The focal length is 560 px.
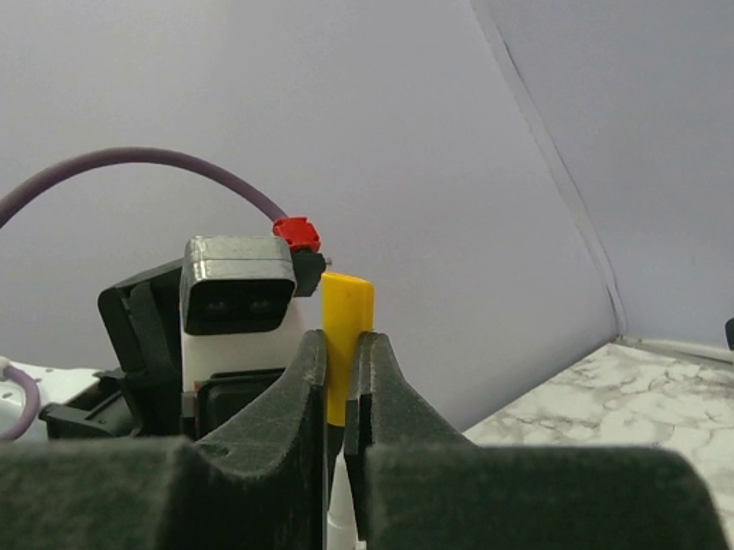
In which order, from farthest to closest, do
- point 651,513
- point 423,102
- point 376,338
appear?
1. point 423,102
2. point 376,338
3. point 651,513

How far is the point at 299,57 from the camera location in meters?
0.759

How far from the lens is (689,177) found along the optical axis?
2.135 feet

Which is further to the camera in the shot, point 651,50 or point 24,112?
point 24,112

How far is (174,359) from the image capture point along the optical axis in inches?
11.44

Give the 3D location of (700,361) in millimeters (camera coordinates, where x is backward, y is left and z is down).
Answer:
(-718, -437, 113)

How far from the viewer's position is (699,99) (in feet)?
1.941

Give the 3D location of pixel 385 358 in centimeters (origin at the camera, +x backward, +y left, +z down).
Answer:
(-11.9, -0.4, 1.8)

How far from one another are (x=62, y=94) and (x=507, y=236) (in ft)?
2.086

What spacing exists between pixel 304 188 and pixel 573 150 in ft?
1.320

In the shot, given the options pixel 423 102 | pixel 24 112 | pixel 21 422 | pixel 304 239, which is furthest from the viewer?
pixel 423 102

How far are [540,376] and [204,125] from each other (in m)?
0.626

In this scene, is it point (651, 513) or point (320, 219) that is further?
point (320, 219)

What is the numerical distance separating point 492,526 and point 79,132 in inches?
30.45

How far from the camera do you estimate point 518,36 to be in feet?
2.677

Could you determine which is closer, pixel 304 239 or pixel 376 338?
pixel 376 338

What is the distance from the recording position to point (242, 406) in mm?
220

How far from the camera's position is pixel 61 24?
2.226ft

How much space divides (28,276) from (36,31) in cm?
29.7

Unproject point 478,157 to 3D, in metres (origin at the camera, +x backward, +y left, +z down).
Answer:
(-0.839, -0.169, -0.177)

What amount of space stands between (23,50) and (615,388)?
86.7 centimetres

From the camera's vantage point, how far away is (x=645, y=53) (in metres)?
0.627

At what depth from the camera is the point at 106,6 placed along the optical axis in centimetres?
69.2
